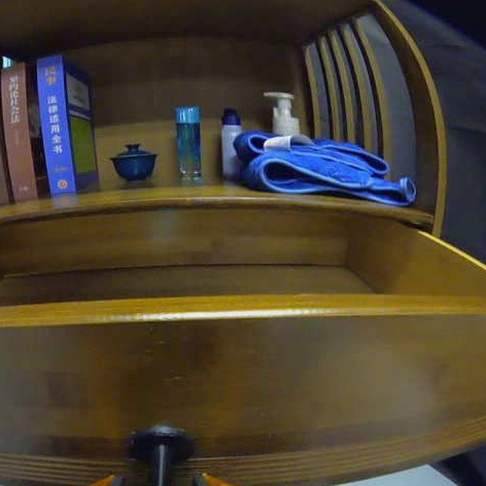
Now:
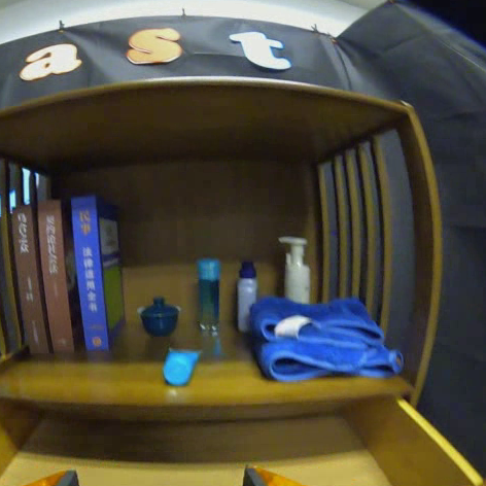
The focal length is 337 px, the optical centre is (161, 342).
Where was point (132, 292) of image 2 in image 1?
[104, 147]
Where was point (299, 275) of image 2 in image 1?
[287, 124]
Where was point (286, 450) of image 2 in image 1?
[289, 289]
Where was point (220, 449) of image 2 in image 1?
[209, 286]
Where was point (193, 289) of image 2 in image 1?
[171, 140]
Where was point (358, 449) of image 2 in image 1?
[373, 294]
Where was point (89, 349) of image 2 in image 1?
[54, 193]
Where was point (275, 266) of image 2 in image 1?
[261, 121]
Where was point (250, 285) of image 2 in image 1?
[235, 130]
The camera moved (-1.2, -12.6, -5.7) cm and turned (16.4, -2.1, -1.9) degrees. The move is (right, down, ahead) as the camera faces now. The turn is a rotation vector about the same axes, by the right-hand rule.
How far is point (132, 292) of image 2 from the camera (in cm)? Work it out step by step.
Match in image 1: (104, 147)
Lens distortion: too large to triangulate
Depth ≈ 67.4 cm
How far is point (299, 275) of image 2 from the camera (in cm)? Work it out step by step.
Match in image 1: (287, 124)
Lens distortion: too large to triangulate
Depth ≈ 54.0 cm
